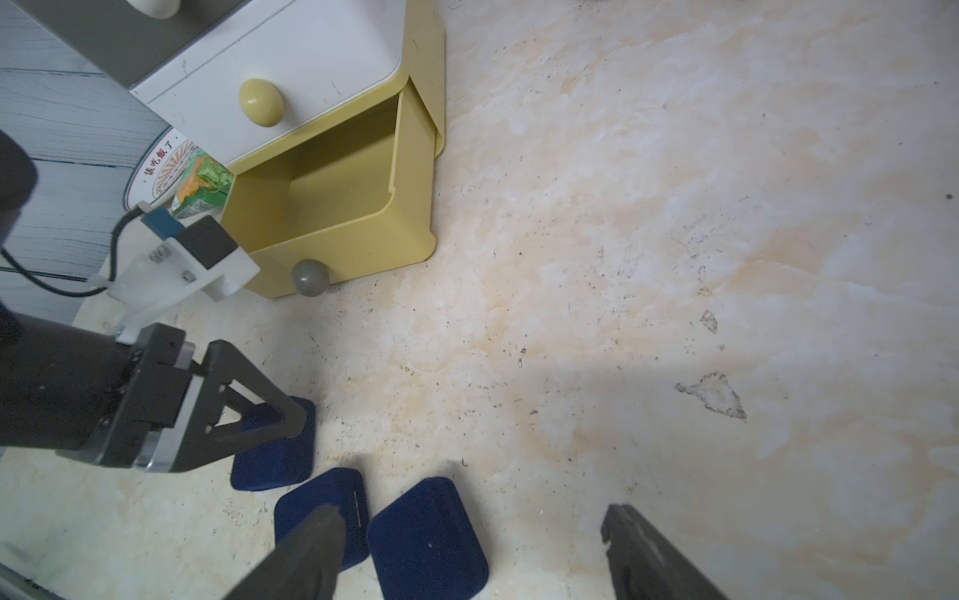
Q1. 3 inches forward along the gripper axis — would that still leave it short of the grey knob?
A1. Yes

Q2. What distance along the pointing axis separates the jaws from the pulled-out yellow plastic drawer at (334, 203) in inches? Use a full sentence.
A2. The remaining forward travel before the fingers are even with the pulled-out yellow plastic drawer is 11.2 inches.

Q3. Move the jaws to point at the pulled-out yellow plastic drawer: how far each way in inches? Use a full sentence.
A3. Before approaching the pulled-out yellow plastic drawer, the arm must first move 5.6 inches left and 1.4 inches up.

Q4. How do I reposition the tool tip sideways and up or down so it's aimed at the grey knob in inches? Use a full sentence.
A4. Relative to where the gripper currently aims, the grey knob lies 5.1 inches left and 0.0 inches up.

